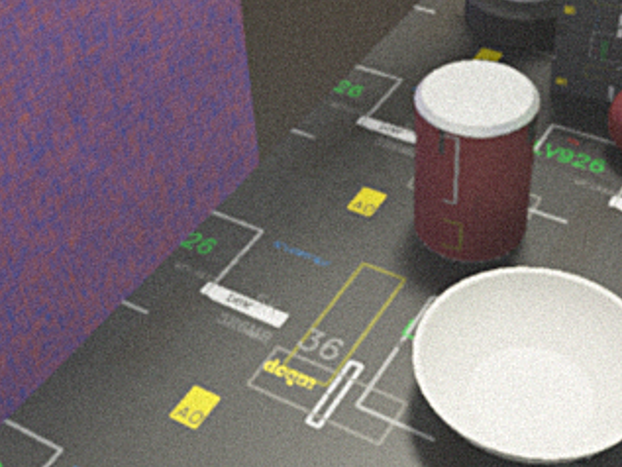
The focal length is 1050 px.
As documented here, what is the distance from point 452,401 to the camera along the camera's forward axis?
0.573m

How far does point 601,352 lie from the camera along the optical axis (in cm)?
58.9

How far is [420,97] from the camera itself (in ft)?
2.024

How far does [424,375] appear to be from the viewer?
1.839 feet

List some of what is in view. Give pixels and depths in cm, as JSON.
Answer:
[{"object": "can", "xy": [473, 159], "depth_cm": 60.4}, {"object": "bowl", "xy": [536, 363], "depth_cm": 59.9}]

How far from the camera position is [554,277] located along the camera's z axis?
0.602 meters

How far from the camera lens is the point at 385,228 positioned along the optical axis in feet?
2.281
